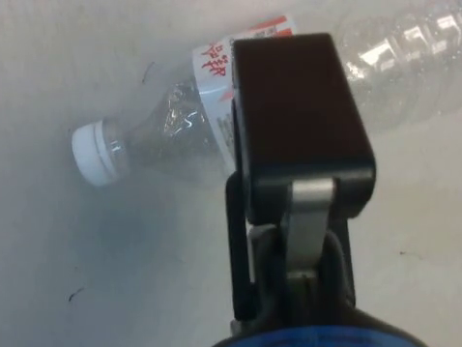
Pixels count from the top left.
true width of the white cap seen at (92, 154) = 1.8 cm
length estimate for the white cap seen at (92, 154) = 3.1 cm
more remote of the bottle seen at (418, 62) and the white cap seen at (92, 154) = the white cap
